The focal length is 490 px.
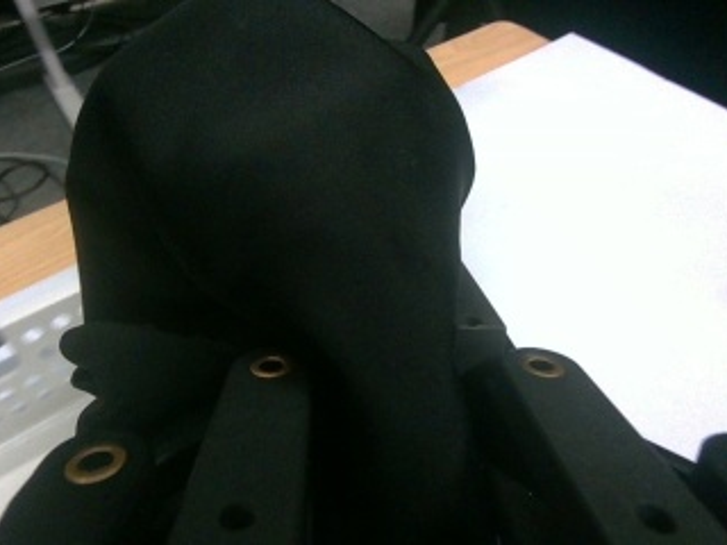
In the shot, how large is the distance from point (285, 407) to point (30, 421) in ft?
0.932

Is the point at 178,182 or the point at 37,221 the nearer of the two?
the point at 178,182

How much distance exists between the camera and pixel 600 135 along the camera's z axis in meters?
0.495

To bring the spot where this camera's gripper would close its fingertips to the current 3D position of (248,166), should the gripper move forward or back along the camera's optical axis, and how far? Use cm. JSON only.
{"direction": "back", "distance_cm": 3.3}

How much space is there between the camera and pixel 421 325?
76 mm

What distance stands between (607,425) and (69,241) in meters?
0.418

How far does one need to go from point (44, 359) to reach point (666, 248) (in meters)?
0.449

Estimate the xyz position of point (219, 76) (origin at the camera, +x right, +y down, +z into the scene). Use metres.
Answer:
(-0.025, -0.034, 0.084)

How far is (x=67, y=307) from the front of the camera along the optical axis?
24.8 centimetres

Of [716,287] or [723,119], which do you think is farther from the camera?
[723,119]

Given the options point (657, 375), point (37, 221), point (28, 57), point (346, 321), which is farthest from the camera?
point (28, 57)

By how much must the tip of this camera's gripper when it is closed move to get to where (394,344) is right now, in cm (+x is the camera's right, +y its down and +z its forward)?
(0.2, 0.9, -3.8)

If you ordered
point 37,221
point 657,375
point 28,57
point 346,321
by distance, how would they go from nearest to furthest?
point 346,321 < point 657,375 < point 37,221 < point 28,57

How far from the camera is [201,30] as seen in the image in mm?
88

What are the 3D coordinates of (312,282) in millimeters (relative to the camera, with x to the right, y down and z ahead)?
(-8, 2, 75)

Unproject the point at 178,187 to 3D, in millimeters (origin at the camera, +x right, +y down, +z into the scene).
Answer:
(-30, -14, 79)

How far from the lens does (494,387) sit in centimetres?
7.5

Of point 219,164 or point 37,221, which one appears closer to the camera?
point 219,164

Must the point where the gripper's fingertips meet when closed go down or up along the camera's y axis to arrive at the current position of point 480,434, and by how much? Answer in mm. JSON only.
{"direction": "down", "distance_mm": 23}

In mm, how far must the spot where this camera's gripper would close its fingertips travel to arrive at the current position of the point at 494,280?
282

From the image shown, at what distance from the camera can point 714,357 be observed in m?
0.352

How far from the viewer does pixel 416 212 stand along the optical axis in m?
0.082

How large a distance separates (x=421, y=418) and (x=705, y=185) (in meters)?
0.500

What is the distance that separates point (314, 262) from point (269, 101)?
3.0cm

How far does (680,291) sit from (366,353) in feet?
1.286

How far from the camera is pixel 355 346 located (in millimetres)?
73

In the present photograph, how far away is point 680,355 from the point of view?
35.2cm
